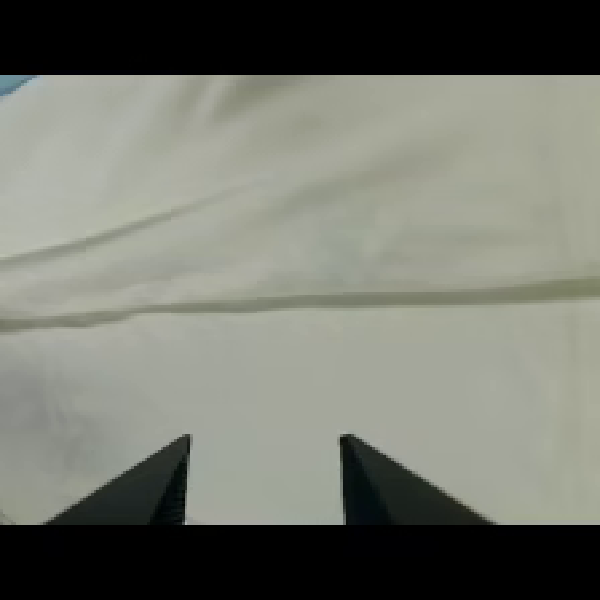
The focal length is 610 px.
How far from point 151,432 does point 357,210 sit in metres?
0.198

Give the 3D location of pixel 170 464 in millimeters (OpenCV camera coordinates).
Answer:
(-24, 36, 166)

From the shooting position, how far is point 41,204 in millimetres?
430

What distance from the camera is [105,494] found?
14.5 cm

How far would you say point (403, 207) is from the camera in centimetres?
28.4

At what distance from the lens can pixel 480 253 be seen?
0.266 meters

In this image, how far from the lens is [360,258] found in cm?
29.9

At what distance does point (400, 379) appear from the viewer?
0.968 feet

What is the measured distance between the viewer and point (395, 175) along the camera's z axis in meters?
0.284

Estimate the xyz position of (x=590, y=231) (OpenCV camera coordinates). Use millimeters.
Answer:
(129, -40, 242)

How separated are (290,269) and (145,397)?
0.139m

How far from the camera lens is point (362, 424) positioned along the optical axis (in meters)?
0.310

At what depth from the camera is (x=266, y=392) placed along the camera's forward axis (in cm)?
34.1

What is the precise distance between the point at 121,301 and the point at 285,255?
0.128m

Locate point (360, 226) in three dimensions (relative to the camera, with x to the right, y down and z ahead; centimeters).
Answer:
(4.8, -5.2, 29.7)

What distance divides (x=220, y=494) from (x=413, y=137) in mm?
226

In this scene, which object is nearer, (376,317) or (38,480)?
(376,317)

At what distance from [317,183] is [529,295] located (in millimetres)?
114

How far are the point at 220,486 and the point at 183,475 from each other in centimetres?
19.7

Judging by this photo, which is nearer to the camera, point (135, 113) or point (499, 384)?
point (499, 384)

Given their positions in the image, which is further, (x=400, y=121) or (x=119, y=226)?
(x=119, y=226)
